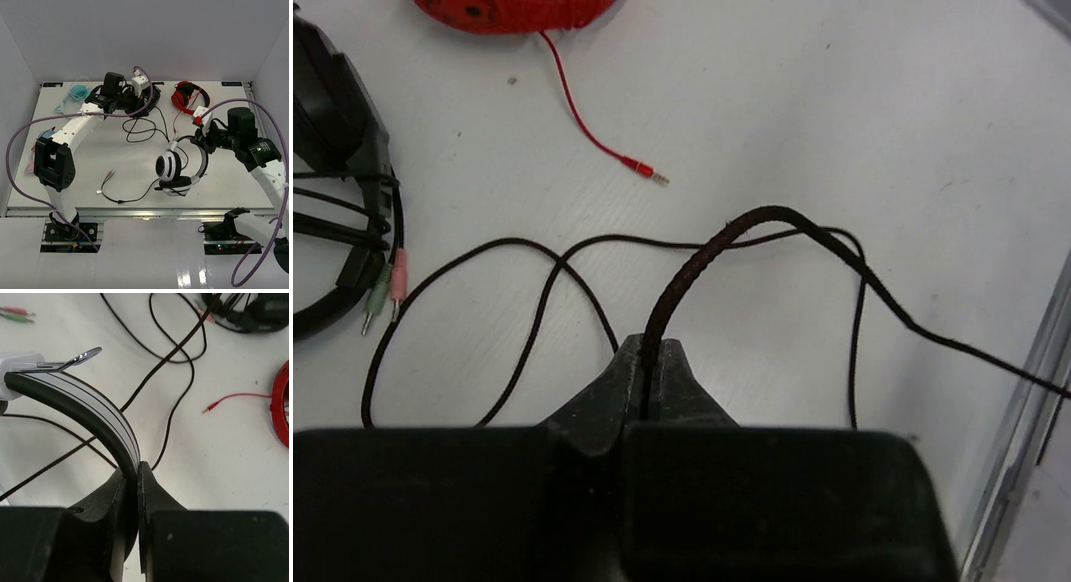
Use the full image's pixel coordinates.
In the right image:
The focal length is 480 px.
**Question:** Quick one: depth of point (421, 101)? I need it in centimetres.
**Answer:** 32.5 cm

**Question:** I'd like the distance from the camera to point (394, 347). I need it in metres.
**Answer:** 0.301 m

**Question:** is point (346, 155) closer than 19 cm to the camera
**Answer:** nope

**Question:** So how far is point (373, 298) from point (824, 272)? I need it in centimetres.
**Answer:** 32.3 cm

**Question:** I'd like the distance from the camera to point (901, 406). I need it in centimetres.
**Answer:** 38.5 cm

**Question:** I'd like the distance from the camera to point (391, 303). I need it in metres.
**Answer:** 0.304 m

